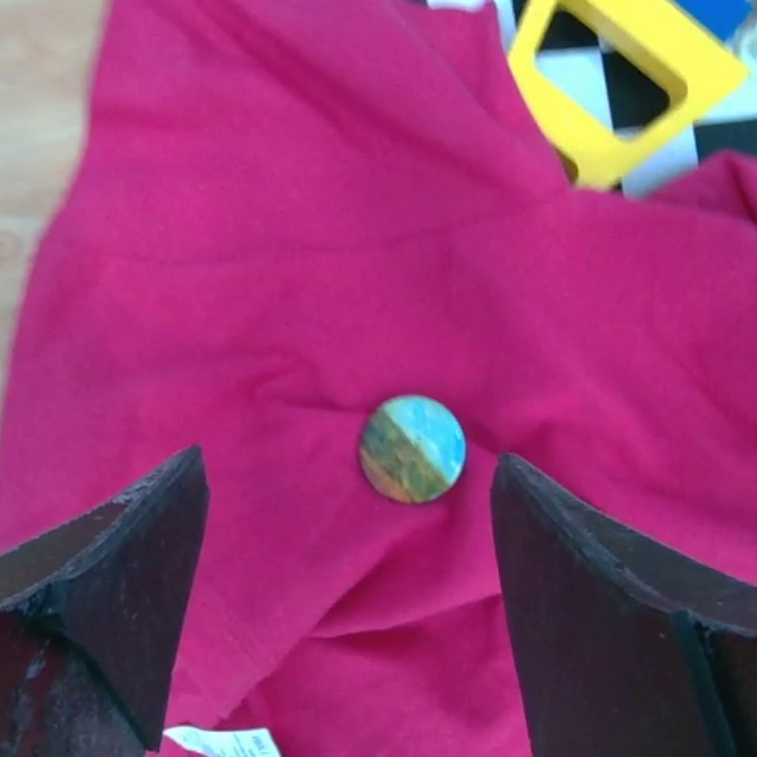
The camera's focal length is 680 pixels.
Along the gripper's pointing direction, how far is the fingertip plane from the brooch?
approximately 0.073m

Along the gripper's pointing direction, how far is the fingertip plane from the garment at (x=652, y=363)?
approximately 0.102m

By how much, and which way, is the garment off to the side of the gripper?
right 0.123m

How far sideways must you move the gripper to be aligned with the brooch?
right 0.025m

